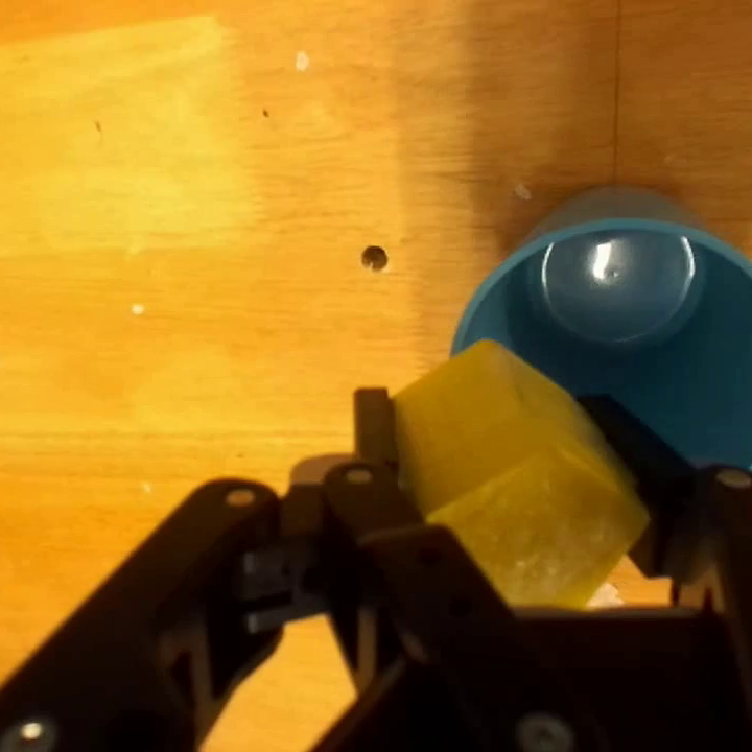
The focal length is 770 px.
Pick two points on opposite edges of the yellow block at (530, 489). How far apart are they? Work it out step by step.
Physical size ≈ 5.2 cm
Edge pixels: (421, 378), (610, 570)
Size in the image = sqrt((610 - 421)^2 + (570 - 378)^2) = 269 px
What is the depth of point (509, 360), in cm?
15.7
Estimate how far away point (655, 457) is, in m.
0.136
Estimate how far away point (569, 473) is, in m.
0.128
